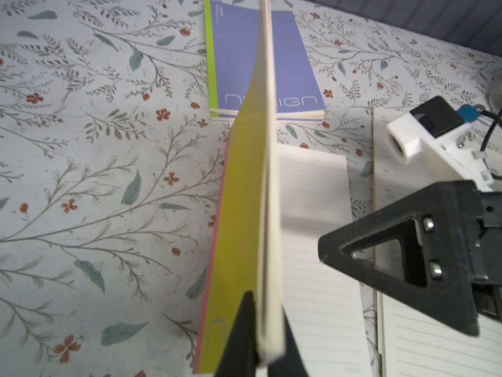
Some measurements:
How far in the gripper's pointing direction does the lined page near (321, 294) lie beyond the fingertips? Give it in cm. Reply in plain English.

Ignoring sideways offset, the lined page near (321, 294) is ahead of the fingertips along the gripper's pointing direction by 8.8 centimeters.

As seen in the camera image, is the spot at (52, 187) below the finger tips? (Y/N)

N.

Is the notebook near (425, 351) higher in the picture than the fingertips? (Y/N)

N.

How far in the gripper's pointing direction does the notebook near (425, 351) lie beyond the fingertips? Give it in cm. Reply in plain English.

Ignoring sideways offset, the notebook near (425, 351) is ahead of the fingertips along the gripper's pointing direction by 6.2 centimeters.

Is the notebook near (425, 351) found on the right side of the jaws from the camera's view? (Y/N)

Y

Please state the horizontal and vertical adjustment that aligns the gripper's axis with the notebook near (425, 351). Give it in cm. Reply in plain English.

The in-plane displacement from the gripper axis to the notebook near (425, 351) amounts to 15.1 centimeters to the right and 15.1 centimeters down.

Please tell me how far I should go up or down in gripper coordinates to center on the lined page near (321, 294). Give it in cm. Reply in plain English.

The gripper's vertical error to the lined page near (321, 294), expressed in its own frame, is 11.2 centimeters down.

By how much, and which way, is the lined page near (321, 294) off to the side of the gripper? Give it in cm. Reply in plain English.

With respect to the gripper tips, the lateral displacement of the lined page near (321, 294) is 5.7 centimeters to the right.

